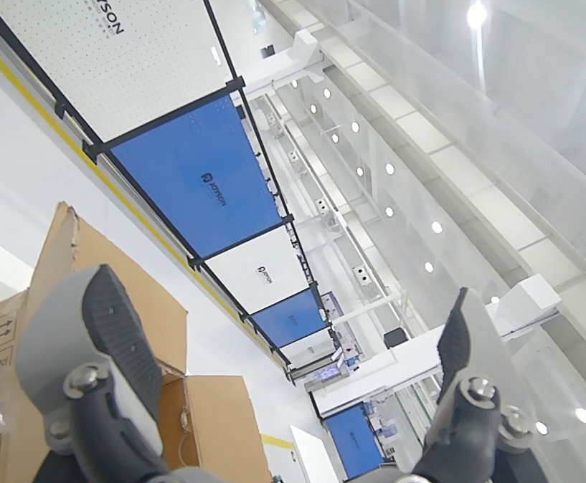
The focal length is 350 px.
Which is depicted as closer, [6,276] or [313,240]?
[6,276]

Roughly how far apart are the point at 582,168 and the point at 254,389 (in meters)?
6.788

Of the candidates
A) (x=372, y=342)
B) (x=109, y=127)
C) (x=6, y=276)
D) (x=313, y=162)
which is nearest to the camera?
(x=6, y=276)

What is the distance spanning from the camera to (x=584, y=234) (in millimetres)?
6427

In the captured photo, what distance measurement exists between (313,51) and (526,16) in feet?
17.322

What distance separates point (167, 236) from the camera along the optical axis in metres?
3.019

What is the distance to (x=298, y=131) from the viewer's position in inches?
413.45

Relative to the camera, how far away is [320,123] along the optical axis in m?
10.666

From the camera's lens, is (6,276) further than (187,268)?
No

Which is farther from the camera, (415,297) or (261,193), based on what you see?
(415,297)

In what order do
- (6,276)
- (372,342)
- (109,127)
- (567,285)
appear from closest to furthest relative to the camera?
(6,276) < (109,127) < (567,285) < (372,342)

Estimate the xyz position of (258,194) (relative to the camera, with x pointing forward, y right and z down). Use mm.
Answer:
(3088, -301, -414)

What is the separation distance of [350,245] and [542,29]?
562.1 cm

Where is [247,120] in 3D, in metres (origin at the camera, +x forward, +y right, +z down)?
(2.586, -0.330, -0.889)

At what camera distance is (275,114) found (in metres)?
10.367

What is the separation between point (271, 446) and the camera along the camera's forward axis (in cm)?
332.5

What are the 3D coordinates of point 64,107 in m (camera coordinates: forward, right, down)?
(2.112, -1.404, -0.830)

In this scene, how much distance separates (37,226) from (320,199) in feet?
26.899

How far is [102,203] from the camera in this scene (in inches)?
87.15

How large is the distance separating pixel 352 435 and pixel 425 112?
7467 millimetres

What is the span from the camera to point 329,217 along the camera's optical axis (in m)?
9.331

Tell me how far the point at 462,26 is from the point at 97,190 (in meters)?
7.728

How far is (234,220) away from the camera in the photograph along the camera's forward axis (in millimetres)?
3200
